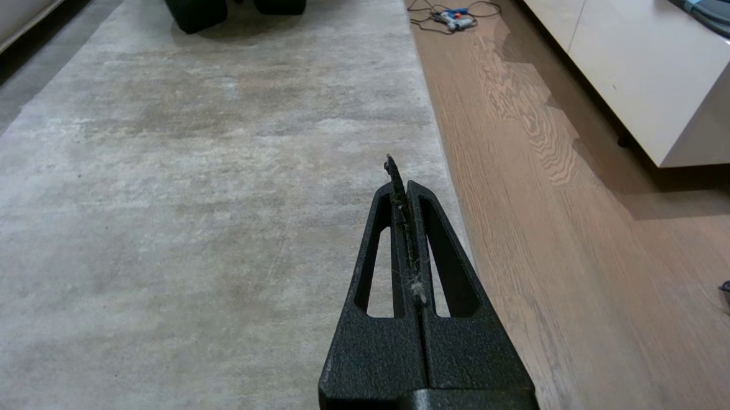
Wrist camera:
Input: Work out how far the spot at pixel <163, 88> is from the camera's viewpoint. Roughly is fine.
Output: Approximately 1483 millimetres.
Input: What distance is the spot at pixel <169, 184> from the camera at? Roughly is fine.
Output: Estimated at 1135 millimetres.
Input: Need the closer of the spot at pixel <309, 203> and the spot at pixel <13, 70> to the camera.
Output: the spot at pixel <309, 203>
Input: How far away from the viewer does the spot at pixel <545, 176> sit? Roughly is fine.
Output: Depth: 1099 millimetres.
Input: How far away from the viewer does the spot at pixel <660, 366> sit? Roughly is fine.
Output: Maybe 739 millimetres.
